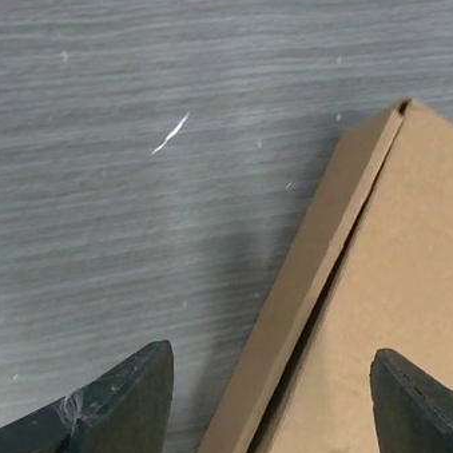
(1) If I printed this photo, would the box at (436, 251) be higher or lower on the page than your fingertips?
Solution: higher
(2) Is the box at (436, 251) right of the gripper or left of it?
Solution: right
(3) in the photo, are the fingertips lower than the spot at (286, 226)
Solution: yes
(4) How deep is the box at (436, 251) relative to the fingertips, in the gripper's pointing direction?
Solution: 6.3 centimeters
